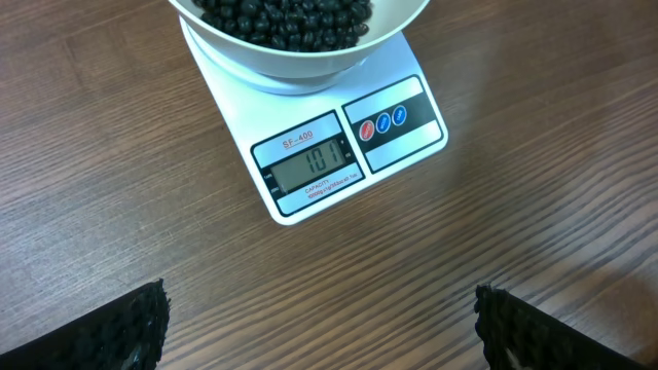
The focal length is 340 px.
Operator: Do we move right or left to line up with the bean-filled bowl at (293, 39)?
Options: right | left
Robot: left
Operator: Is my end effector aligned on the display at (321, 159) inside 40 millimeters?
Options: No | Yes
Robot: Yes
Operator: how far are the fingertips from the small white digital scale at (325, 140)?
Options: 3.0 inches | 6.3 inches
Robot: 6.3 inches
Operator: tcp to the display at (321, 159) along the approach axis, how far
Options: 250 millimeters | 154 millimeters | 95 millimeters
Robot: 154 millimeters
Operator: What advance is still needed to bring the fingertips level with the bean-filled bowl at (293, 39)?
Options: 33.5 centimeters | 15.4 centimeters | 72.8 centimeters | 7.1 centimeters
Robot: 15.4 centimeters
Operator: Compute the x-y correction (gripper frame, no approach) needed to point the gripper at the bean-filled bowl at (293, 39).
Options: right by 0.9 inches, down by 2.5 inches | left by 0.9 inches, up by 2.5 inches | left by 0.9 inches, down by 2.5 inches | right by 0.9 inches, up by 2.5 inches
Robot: left by 0.9 inches, up by 2.5 inches
